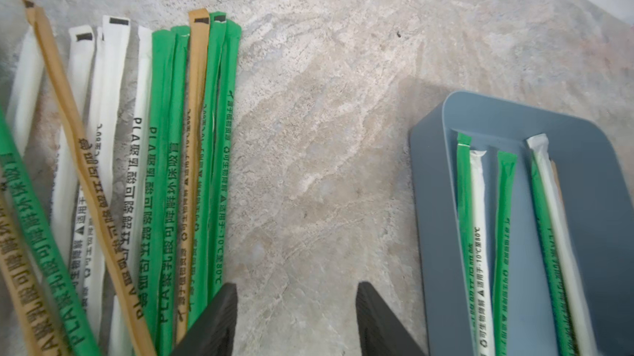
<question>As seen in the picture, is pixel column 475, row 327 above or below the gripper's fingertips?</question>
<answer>In the picture, pixel column 475, row 327 is below the gripper's fingertips.</answer>
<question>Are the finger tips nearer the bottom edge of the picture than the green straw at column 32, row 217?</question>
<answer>Yes.</answer>
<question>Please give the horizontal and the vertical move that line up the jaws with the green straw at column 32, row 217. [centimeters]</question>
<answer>Just 12.6 cm left and 1.0 cm up.</answer>
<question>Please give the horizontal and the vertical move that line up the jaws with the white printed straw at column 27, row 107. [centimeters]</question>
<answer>Just 15.2 cm left and 4.7 cm up.</answer>
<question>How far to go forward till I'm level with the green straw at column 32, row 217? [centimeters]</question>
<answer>About 2.8 cm.</answer>
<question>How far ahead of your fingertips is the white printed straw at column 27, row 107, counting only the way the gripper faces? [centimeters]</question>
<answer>7.1 cm.</answer>
